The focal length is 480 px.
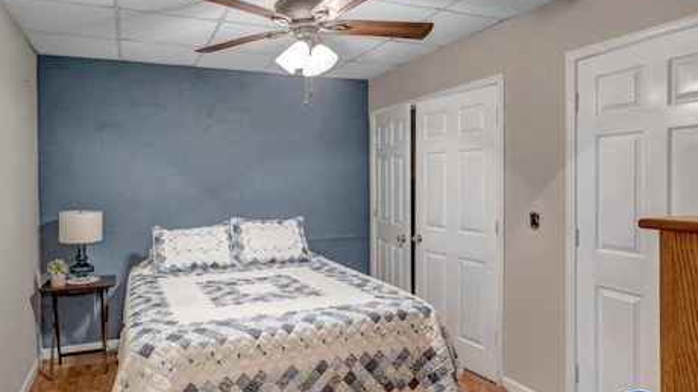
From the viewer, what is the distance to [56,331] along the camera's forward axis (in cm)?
342

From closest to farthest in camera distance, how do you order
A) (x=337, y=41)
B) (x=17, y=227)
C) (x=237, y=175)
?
(x=17, y=227) < (x=337, y=41) < (x=237, y=175)

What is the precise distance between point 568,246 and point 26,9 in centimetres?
337

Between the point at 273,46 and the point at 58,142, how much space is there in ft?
6.15

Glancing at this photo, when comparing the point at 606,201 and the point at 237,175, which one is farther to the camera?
the point at 237,175

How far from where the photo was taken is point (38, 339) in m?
3.44

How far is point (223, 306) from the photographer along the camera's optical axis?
8.30ft

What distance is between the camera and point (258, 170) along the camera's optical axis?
434 cm

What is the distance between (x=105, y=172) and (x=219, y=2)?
2.43 metres

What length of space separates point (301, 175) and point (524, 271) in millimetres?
2210

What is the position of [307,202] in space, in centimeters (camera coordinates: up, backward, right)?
(-6, -456, -41)

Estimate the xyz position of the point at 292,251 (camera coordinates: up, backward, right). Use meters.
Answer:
(-0.44, -3.79, -0.46)

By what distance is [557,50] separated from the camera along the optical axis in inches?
110

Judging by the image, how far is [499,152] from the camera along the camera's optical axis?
3.23m

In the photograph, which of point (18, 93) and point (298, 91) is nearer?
point (18, 93)

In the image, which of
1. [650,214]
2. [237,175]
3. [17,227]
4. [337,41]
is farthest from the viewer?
[237,175]

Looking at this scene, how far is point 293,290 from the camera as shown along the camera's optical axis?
2.87m

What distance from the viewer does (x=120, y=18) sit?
2831mm

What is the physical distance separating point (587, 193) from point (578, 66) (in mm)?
692

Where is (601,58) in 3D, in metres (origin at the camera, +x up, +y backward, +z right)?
(0.71, -2.57, 1.30)

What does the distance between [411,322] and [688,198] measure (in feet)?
4.45

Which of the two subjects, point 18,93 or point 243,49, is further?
point 243,49

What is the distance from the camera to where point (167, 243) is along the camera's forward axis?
3.50 metres
